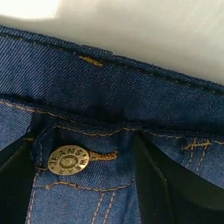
What depth would a depth sensor at the camera report for the brass button near (68, 160)?
0.136m
width of the brass button near (68, 160)?
0.019m
